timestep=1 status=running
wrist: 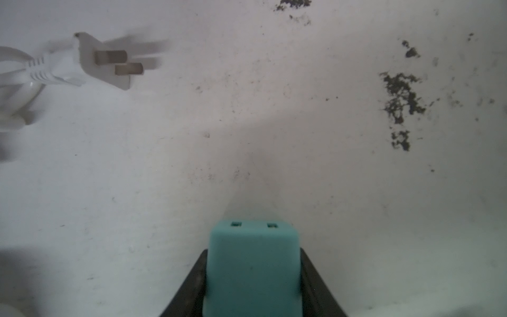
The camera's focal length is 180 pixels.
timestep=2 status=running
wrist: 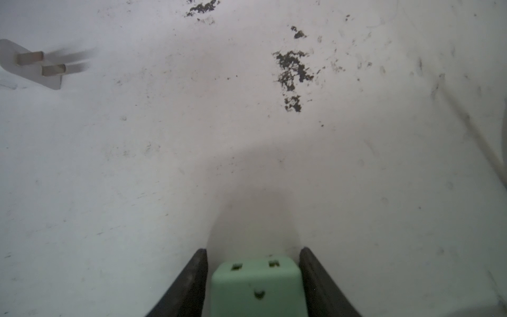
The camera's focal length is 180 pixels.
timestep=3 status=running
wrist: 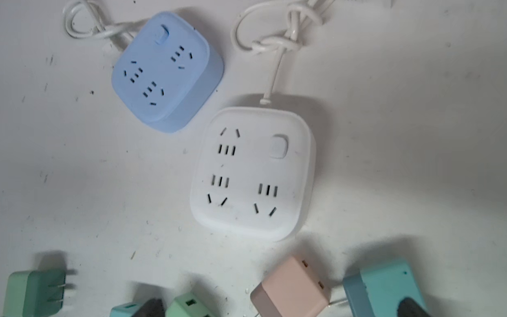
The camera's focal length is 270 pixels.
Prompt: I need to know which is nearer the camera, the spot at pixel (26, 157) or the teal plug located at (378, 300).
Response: teal plug located at (378, 300)

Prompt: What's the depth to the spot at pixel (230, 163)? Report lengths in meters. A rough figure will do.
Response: 0.23

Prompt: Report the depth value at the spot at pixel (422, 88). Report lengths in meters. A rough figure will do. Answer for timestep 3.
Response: 0.21

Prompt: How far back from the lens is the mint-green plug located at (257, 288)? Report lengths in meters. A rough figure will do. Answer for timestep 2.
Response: 0.08

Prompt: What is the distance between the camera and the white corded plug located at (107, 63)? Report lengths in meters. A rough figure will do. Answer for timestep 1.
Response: 0.09

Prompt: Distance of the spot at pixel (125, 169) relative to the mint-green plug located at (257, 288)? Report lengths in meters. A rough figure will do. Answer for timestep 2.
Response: 0.10

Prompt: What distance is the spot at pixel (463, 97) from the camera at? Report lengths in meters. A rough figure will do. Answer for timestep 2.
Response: 0.12

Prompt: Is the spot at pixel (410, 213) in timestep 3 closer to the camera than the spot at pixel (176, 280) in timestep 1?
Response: no

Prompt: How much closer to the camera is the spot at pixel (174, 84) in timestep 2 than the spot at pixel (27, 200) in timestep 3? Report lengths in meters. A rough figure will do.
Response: 0.23

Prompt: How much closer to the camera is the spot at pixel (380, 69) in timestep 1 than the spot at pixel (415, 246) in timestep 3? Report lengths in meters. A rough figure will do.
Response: 0.08

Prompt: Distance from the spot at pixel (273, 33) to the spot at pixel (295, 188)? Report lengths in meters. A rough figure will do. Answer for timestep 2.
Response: 0.11

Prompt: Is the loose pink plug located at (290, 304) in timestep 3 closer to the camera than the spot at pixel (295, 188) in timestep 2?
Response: no

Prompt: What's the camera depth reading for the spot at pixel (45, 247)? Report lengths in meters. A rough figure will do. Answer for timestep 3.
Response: 0.33

